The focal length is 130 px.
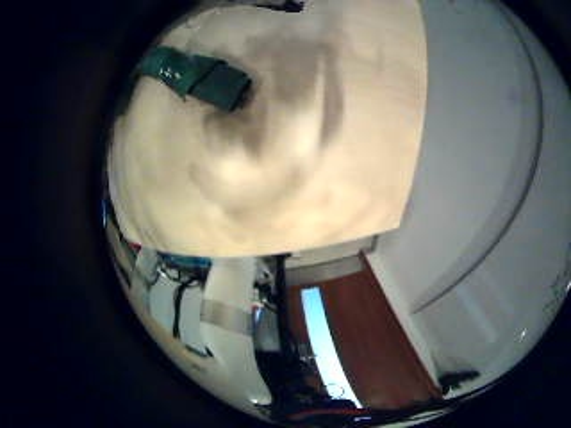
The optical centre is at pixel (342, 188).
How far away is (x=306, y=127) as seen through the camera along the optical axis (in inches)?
4.68

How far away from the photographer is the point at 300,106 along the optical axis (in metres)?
0.108

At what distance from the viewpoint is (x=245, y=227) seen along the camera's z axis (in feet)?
0.485

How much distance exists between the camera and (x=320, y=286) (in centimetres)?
115.0

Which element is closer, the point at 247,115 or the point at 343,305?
the point at 247,115

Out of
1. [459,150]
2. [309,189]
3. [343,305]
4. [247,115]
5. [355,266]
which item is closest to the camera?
[247,115]

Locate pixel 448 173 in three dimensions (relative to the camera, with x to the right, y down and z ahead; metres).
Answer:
(0.439, -0.061, 0.467)

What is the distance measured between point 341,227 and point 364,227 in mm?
41

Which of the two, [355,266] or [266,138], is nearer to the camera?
[266,138]

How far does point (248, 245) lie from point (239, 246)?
17mm

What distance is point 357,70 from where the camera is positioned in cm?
10.4

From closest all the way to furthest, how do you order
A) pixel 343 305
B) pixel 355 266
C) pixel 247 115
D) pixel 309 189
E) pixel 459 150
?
pixel 247 115 → pixel 309 189 → pixel 459 150 → pixel 343 305 → pixel 355 266

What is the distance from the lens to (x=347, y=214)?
7.33 inches

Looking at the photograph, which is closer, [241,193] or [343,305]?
[241,193]

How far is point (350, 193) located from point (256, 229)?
135 mm

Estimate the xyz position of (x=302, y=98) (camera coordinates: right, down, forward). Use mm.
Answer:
(-37, -82, 105)

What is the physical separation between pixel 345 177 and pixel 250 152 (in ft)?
0.347

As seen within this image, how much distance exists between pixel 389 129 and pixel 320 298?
1464 mm

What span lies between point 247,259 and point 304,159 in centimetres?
29.2

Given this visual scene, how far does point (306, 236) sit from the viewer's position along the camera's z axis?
18.4 cm

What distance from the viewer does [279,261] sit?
30.12 inches

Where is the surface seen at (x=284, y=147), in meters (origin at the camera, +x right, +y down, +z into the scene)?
(-0.058, -0.041, 0.121)

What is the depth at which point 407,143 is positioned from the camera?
16.2 cm
